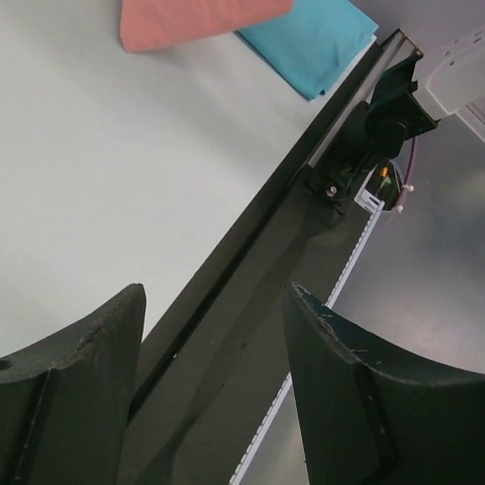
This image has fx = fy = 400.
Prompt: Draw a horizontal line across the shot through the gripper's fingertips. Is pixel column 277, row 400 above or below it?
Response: Below.

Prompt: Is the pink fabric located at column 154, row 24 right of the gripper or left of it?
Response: Left.

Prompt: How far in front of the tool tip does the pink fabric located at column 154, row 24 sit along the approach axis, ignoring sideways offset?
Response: About 16.8 inches.

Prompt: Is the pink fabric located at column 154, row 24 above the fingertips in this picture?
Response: Yes.

